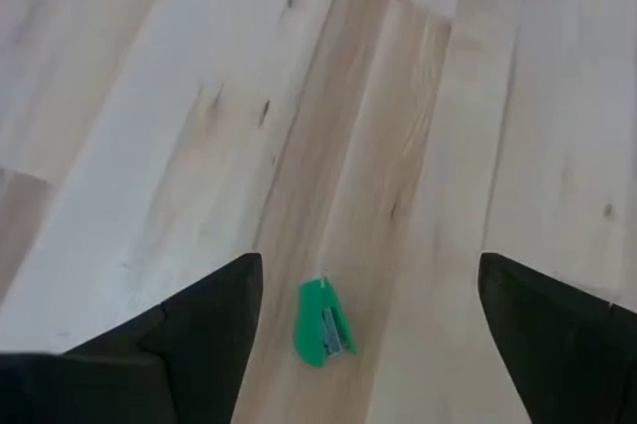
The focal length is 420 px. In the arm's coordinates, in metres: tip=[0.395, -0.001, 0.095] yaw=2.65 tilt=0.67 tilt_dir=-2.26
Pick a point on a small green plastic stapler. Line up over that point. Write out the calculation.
Small green plastic stapler: pixel (322, 323)
Spot straight below the gripper: (328, 296)
Offset right in the picture ≈ -0.002 m
Offset up in the picture ≈ -0.013 m
Picture right, in the arm's axes = (cos(yaw), sin(yaw)) = (cos(2.65), sin(2.65)) = (-0.882, 0.472)
Picture up, in the arm's axes = (-sin(yaw), cos(yaw)) = (-0.472, -0.882)
Move = offset right * picture right + offset up * picture up = -0.002 * (-0.882, 0.472) + (-0.013) * (-0.472, -0.882) = (0.008, 0.011) m
Goal = tip + move = (0.395, -0.001) + (0.008, 0.011) = (0.403, 0.010) m
Distance to move = sqrt(0.008^2 + 0.011^2) = 0.014 m
Already lined up (within 0.02 m)? 0.014 < 0.02, so yes
